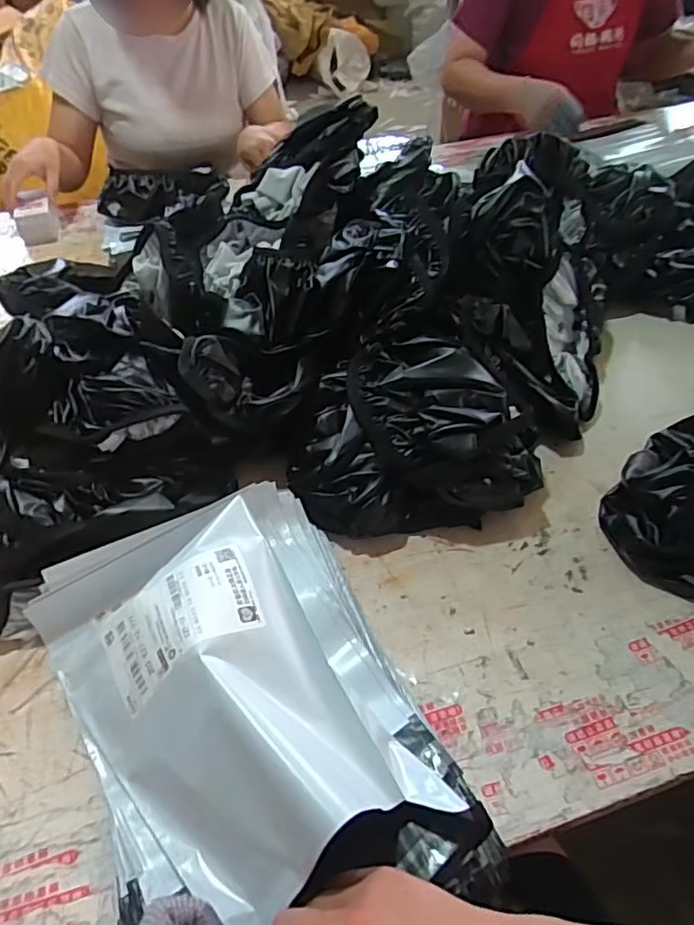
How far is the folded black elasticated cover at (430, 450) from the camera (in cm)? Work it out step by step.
Endpoints: (287, 472), (542, 472)
Real size ≈ 25.7 cm
Apparent size = 542 - 287 = 255 px
Focal length ≈ 620 px
Depth = focal length × real size / apparent size = 620 × 25.7 / 255 = 62.5 cm
